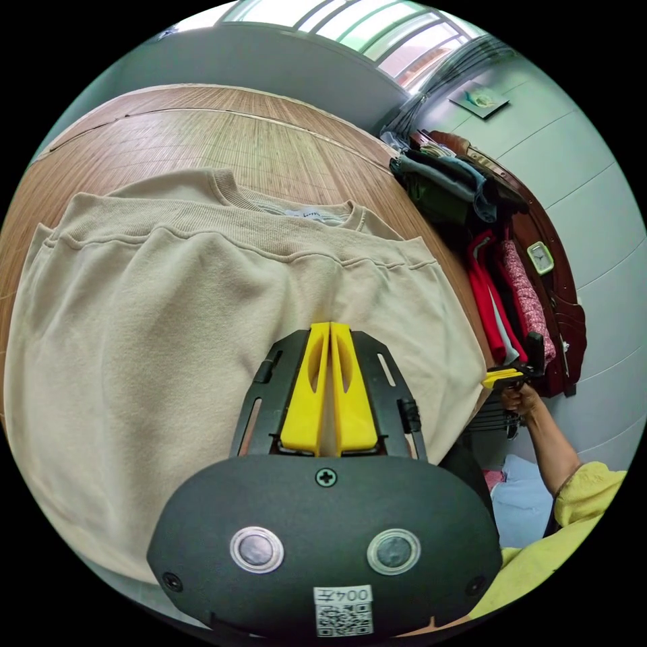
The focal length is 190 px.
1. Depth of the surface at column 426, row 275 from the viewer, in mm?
315 millimetres
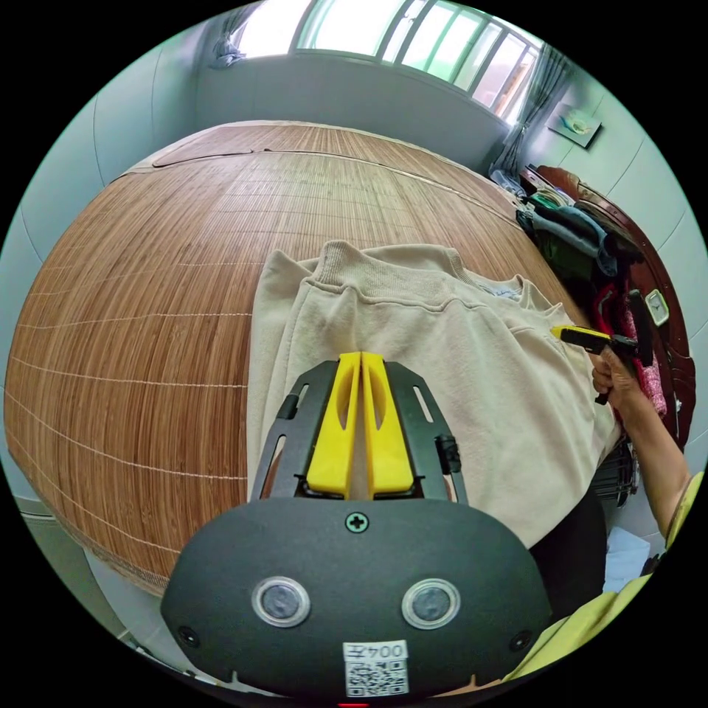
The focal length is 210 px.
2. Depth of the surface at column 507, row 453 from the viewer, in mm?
160 millimetres
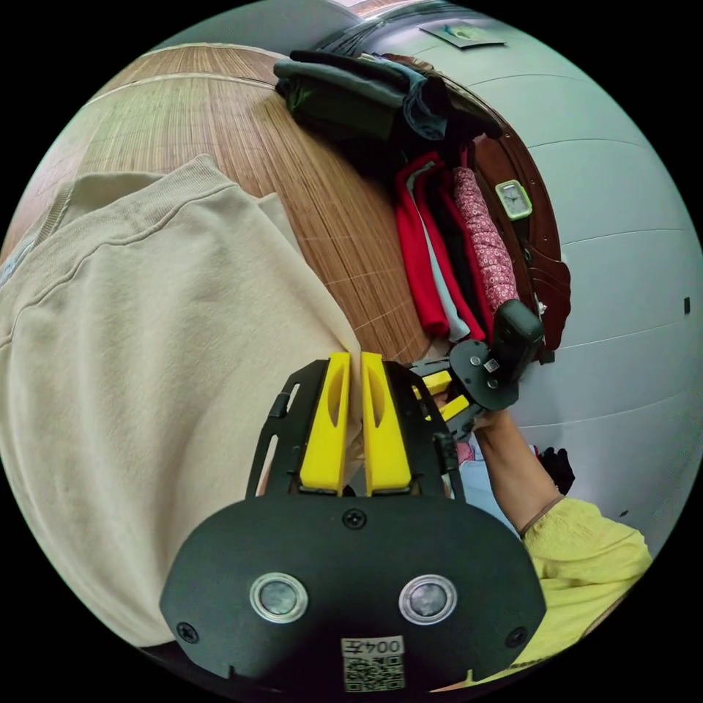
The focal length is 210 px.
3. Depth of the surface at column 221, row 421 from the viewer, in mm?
127 millimetres
